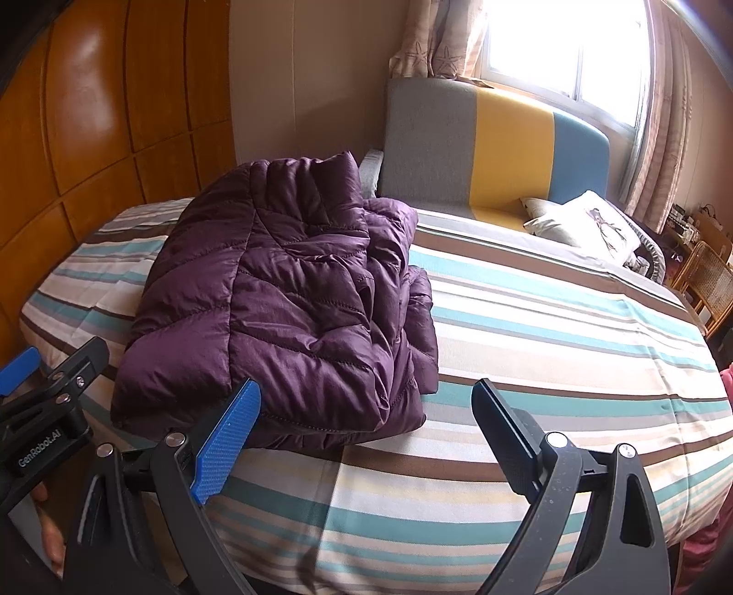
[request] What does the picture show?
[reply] A folded purple quilted item lies on a striped bed in front of black gripper jaws, with a sofa and a bright window behind.
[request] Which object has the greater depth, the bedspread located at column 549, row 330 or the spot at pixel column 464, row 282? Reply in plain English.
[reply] Of the bedspread located at column 549, row 330 and the spot at pixel column 464, row 282, the camera is farther from the spot at pixel column 464, row 282.
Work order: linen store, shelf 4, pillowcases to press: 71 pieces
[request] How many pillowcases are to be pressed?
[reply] 71 pieces
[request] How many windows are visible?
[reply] One
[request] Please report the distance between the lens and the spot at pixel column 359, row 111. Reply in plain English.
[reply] Seen from the camera, the spot at pixel column 359, row 111 lies at a depth of 1122 mm.
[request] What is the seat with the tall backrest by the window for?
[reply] Sitting on
